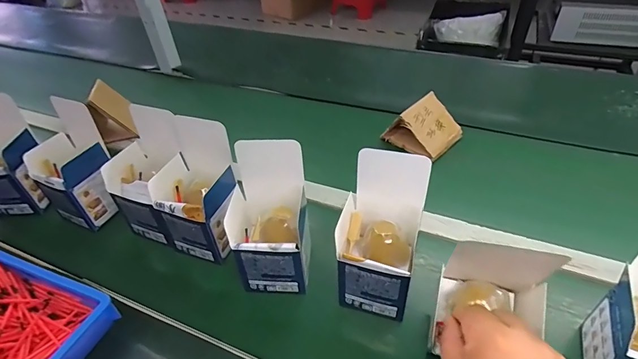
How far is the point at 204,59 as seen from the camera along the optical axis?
112.3 centimetres

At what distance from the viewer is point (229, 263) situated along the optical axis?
0.52 meters

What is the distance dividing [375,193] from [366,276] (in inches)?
3.77

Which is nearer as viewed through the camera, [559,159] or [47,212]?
[47,212]

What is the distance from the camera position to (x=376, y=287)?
42.1 cm

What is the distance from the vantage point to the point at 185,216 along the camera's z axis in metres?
0.48

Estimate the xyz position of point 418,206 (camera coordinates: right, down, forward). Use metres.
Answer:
(0.115, 0.031, 0.431)

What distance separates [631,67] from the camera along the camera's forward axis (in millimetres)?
2156

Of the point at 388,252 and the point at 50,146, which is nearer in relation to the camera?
the point at 388,252

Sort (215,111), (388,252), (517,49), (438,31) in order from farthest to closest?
(438,31) > (517,49) > (215,111) > (388,252)

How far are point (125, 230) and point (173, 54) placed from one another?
601mm

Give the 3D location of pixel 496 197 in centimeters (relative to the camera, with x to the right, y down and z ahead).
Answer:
(39.0, 4.0, 82.1)

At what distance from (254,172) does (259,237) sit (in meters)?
0.08

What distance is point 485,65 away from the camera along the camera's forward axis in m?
1.01

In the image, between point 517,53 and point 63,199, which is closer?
point 63,199

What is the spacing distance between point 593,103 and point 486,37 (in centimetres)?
176.0

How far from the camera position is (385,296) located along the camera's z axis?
42.9cm

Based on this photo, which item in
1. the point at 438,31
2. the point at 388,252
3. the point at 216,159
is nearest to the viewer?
the point at 388,252

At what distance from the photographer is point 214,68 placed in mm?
1157

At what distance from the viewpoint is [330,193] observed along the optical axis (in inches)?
24.66

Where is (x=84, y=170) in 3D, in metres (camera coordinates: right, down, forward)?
(-0.349, -0.013, 0.557)

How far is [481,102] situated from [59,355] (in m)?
1.05

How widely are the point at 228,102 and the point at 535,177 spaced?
2.570ft
